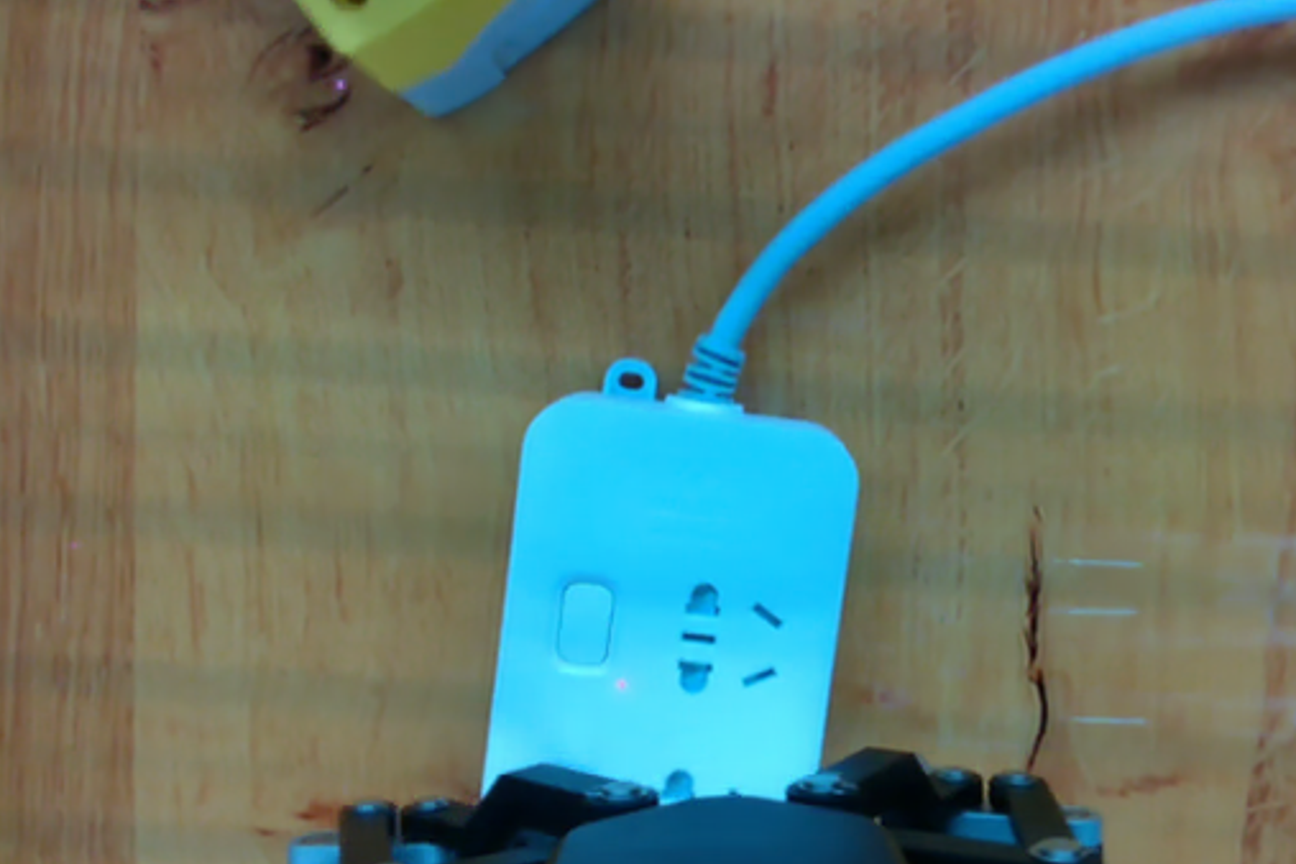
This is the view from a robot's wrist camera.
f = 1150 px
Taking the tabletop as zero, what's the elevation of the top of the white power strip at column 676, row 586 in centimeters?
about 2.8 cm
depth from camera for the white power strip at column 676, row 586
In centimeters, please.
about 25.2 cm
